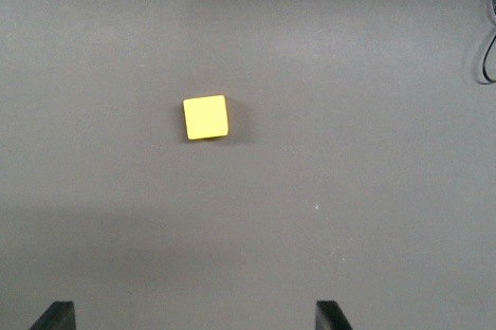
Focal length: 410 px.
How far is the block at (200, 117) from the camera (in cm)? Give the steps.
Real size: about 5.1 cm
Opposite edges: (186, 119), (227, 115)
Size in pixels = sqrt((227 - 186)^2 + (119 - 115)^2) = 41 px
Depth = focal length * real size / size in pixels = 410 * 5.1 / 41 = 51.0 cm
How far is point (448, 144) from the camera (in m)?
0.550
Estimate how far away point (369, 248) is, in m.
0.581
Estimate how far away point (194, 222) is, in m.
0.589
